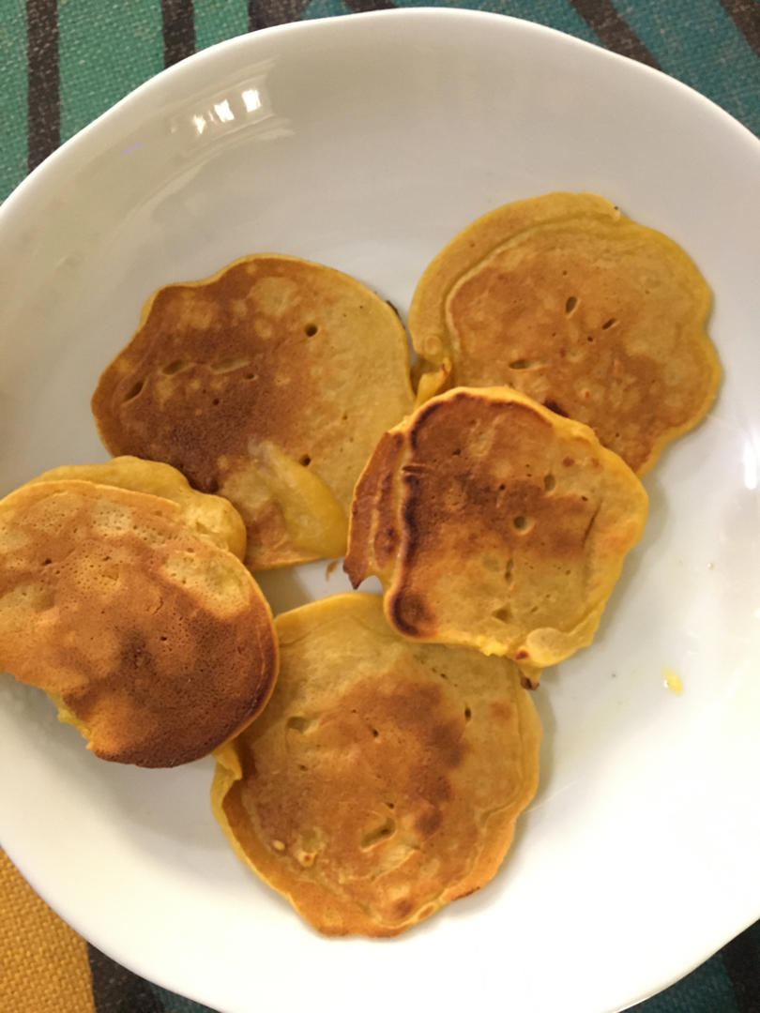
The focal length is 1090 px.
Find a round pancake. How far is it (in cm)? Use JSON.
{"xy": [376, 770], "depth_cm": 27.0}
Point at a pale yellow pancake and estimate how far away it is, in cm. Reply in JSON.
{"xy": [263, 396], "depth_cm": 27.0}
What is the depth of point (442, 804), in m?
0.272
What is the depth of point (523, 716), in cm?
27.2
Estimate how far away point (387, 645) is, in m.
0.272
